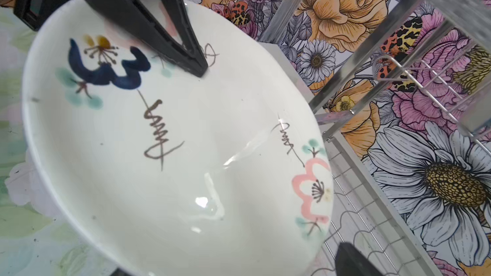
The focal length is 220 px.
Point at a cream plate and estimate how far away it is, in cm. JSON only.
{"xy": [182, 164], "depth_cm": 12.7}
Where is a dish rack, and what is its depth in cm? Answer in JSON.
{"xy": [367, 223], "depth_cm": 39.6}
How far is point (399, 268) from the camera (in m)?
0.372
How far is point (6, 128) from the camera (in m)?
0.275
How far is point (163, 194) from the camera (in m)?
0.109
